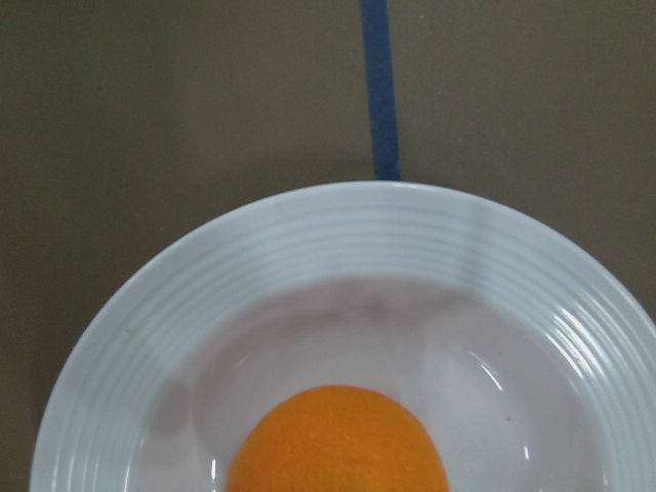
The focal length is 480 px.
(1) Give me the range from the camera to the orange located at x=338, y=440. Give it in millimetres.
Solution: ~147 mm
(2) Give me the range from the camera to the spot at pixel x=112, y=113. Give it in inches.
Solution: ~7.2 in
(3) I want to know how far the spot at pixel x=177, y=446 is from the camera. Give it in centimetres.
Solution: ~16.2 cm
